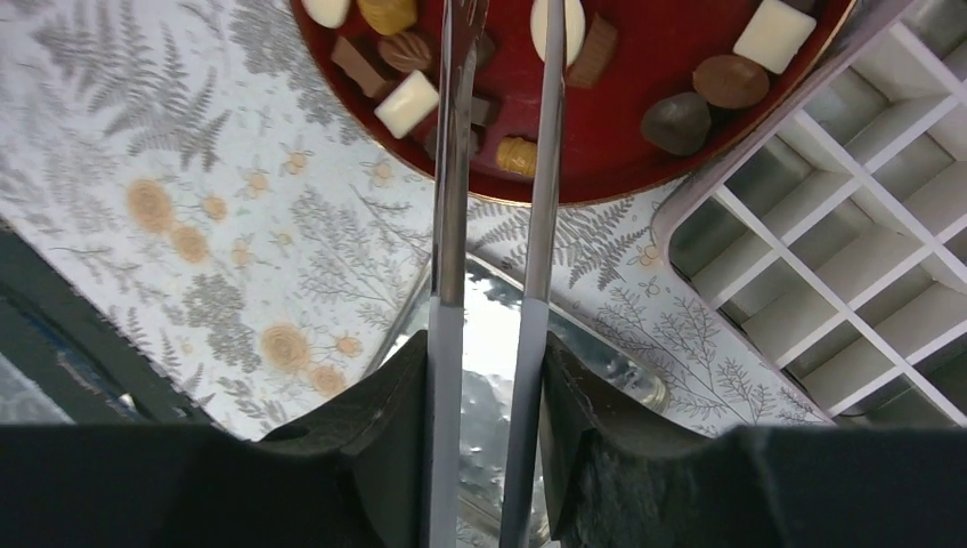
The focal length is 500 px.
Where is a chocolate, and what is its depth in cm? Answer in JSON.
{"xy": [730, 80], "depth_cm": 24.6}
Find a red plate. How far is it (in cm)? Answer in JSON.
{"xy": [673, 31], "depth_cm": 25.9}
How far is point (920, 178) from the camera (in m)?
0.26
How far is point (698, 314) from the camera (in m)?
0.31
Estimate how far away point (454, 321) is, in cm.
11.5
